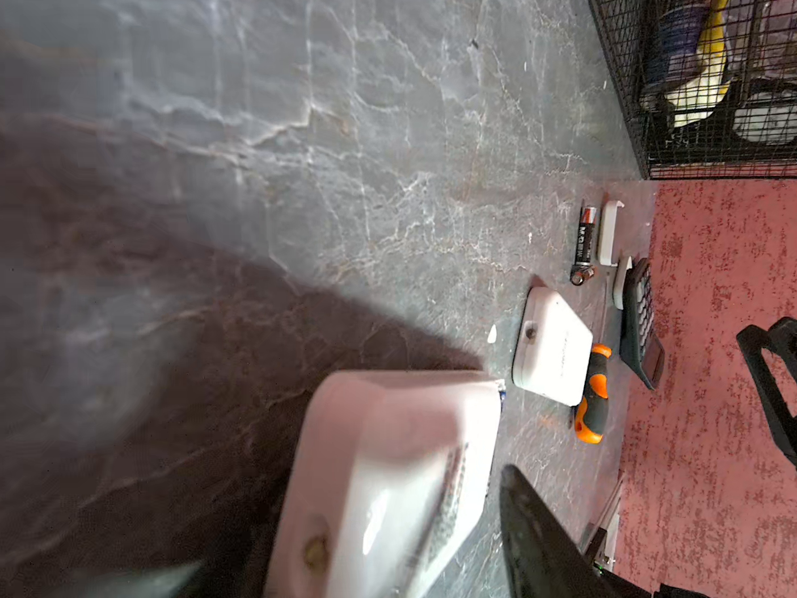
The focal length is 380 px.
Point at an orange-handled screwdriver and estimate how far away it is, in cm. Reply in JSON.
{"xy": [591, 415], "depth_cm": 32.0}
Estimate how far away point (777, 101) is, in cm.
40.9
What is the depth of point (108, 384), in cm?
6.4
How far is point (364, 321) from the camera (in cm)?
11.3
